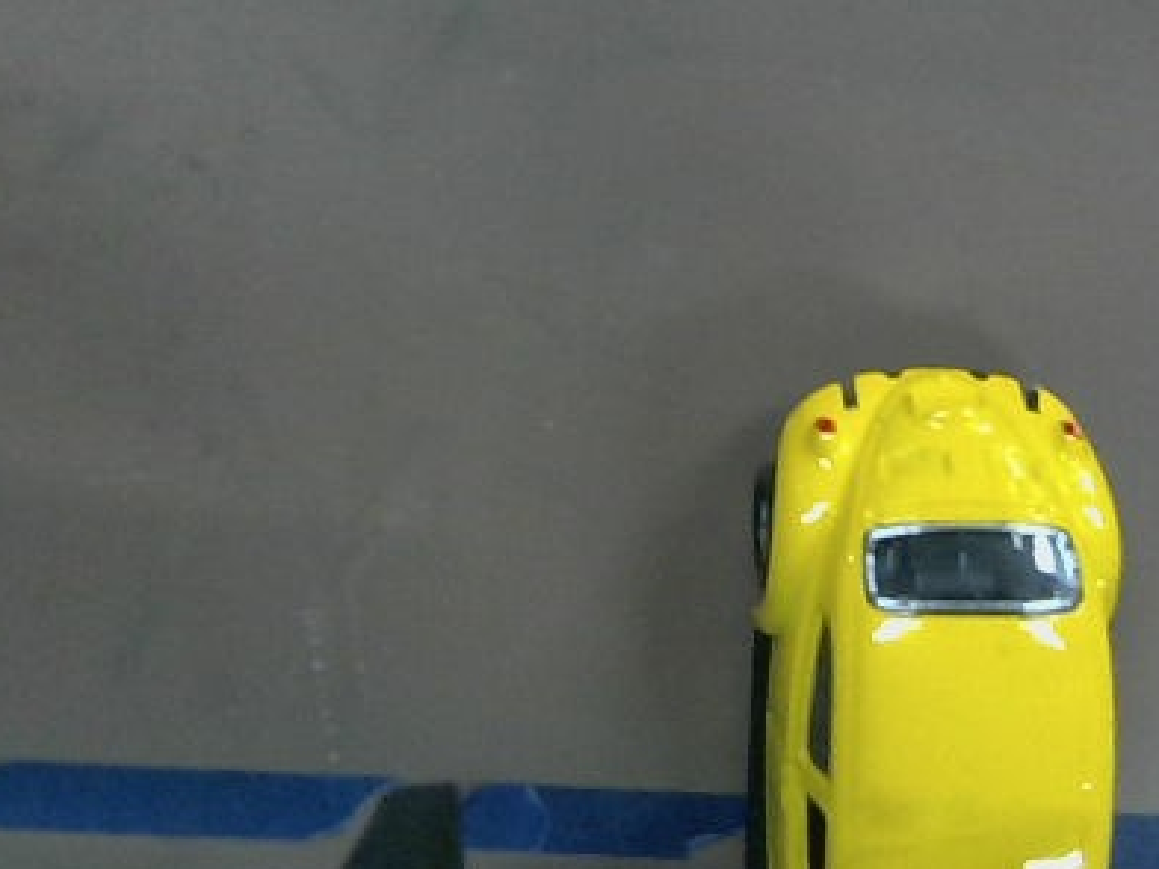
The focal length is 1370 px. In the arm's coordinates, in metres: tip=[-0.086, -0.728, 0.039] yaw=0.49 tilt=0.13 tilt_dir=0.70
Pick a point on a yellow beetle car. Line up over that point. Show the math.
Yellow beetle car: pixel (932, 509)
Spot straight below the gripper: (876, 823)
Error right in the picture: about 0.009 m
Error up in the picture: about 0.035 m
Picture right, in the arm's axes = (cos(yaw), sin(yaw)) = (cos(0.49), sin(0.49)) = (0.882, 0.471)
Picture up, in the arm's axes = (-sin(yaw), cos(yaw)) = (-0.471, 0.882)
Move = error right * picture right + error up * picture up = 0.009 * (0.882, 0.471) + 0.035 * (-0.471, 0.882) = (-0.009, 0.035) m
Goal = tip + move = (-0.086, -0.728) + (-0.009, 0.035) = (-0.095, -0.693) m
Distance to move = sqrt((-0.009)^2 + 0.035^2) = 0.036 m
Lined up before moving (within 0.02 m)? 0.036 >= 0.02, so no
